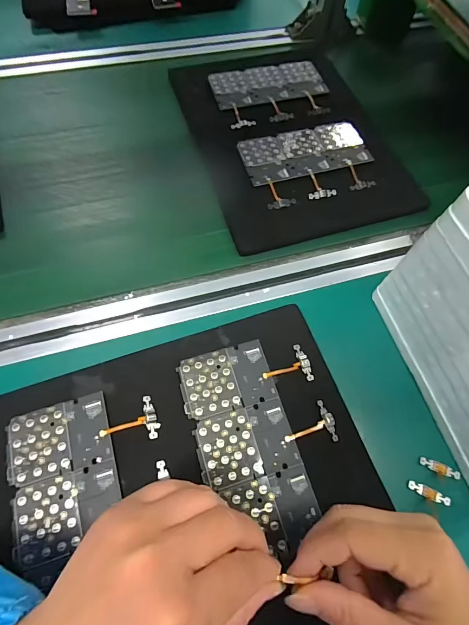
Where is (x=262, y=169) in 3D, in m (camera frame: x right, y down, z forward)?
(0.035, -0.181, 0.438)

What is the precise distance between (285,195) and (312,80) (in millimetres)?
230

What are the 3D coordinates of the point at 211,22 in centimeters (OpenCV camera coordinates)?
(-4.0, -50.9, 61.0)

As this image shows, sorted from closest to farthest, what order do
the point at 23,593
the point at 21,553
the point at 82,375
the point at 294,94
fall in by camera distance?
the point at 23,593 < the point at 21,553 < the point at 82,375 < the point at 294,94

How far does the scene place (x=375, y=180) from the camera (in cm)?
44.0

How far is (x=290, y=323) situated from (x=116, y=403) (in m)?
0.174

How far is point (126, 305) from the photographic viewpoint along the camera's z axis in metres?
0.367

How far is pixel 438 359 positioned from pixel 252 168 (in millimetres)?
304

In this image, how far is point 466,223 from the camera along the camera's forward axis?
0.777 feet

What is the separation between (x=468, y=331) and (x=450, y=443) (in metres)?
0.122

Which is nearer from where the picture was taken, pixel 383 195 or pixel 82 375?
pixel 82 375

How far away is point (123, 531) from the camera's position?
0.153m

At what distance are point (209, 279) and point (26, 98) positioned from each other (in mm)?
390

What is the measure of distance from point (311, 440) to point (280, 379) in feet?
0.184

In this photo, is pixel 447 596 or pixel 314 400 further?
pixel 314 400

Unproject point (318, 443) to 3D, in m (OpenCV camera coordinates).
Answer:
(0.070, 0.110, 0.291)

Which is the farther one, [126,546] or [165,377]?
[165,377]

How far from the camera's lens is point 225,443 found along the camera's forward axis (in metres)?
0.286

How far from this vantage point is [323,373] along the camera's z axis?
321 mm

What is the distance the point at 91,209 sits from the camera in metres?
0.418

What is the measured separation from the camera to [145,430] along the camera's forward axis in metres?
0.289

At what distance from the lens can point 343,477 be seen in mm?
283

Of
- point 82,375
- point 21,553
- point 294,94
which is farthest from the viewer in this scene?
point 294,94
